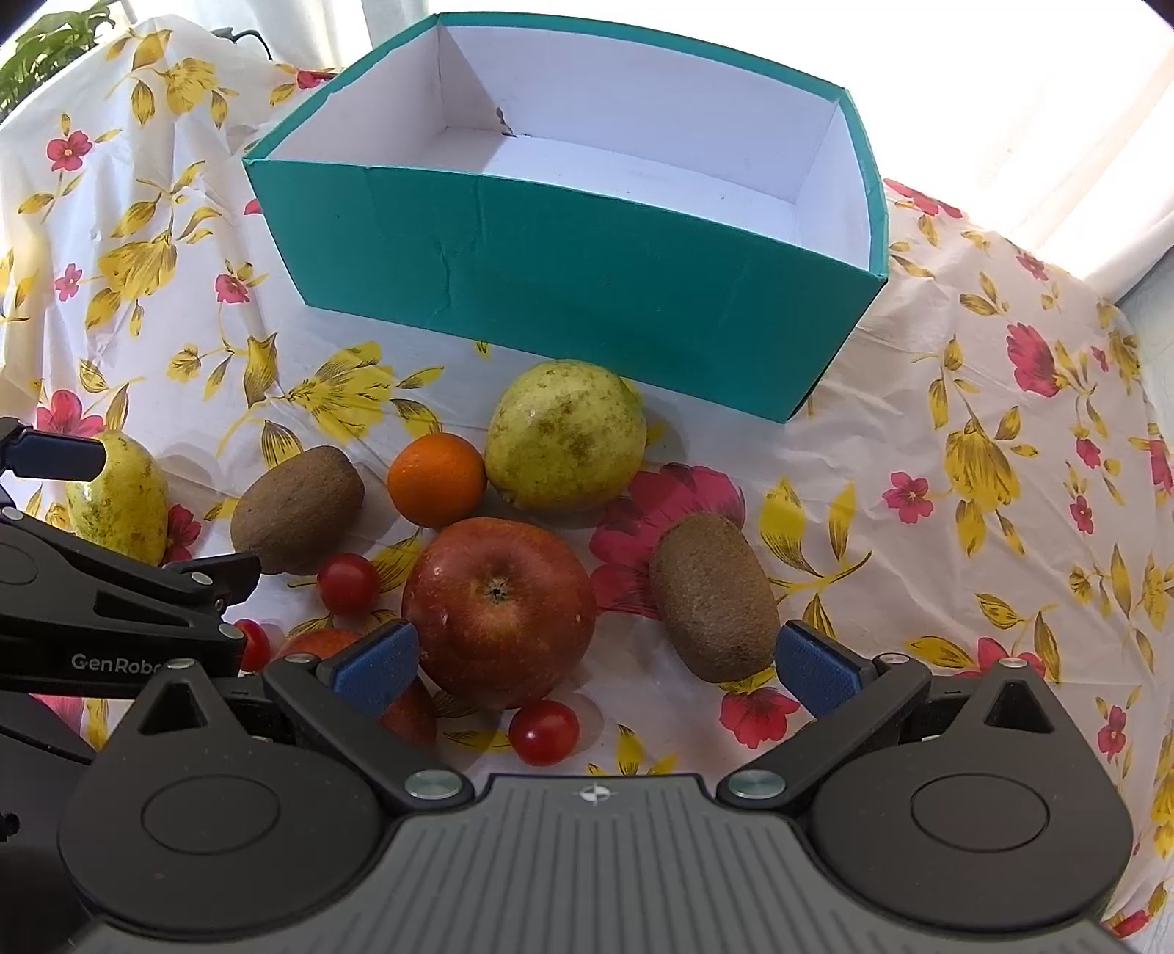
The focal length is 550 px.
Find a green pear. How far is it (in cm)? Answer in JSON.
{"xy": [566, 437], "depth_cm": 19.7}
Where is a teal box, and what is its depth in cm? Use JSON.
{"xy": [573, 287], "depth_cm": 21.8}
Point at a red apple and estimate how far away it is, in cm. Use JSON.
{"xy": [500, 610], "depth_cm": 17.0}
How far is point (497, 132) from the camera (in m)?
0.349
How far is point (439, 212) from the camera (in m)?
0.191
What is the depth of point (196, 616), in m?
0.106
